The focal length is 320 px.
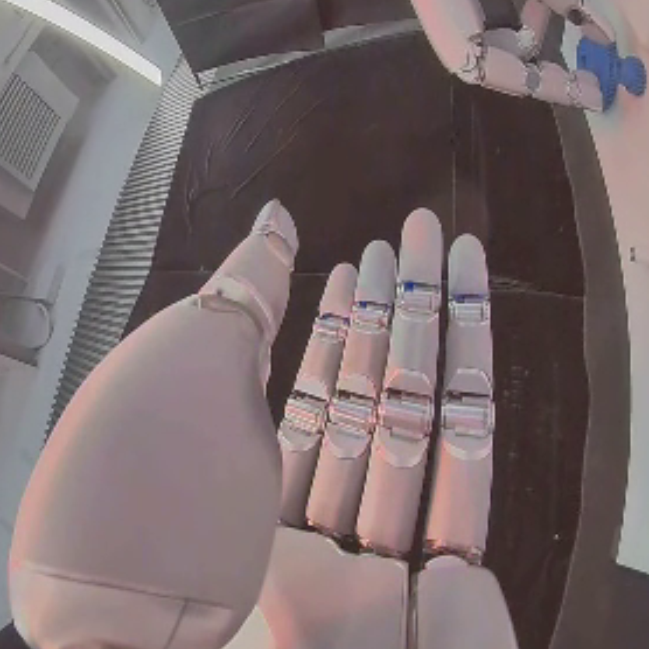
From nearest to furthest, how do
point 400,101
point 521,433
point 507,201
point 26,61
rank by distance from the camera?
point 521,433 < point 507,201 < point 400,101 < point 26,61

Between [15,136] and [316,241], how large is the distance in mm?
2090

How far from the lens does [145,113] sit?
1566 millimetres

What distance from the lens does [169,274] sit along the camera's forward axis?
3.579 ft

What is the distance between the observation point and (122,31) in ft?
5.610

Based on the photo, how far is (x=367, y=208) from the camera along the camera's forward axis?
0.842m

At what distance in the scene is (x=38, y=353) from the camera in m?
1.382

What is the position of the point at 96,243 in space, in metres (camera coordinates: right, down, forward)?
(-1.257, -0.389, 1.459)

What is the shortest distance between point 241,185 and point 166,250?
0.373 metres

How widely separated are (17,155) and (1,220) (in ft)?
1.213

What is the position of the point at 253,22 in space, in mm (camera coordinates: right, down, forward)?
(-226, -980, 1056)

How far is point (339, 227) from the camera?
85.7 centimetres

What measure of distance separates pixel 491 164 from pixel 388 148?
0.283 metres

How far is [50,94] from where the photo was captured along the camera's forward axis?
4.678 ft

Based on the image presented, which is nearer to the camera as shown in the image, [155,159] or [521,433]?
[521,433]

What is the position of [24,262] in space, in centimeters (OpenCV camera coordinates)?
(-190.1, -36.0, 142.6)

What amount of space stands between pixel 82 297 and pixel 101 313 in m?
0.259

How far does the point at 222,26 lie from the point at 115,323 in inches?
45.24

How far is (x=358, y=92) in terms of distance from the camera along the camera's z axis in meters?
0.975

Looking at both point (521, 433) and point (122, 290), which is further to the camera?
point (122, 290)

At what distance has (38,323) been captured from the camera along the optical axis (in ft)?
4.596

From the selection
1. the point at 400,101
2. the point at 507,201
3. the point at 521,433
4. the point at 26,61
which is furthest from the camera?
the point at 26,61

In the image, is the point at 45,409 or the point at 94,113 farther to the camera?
the point at 94,113
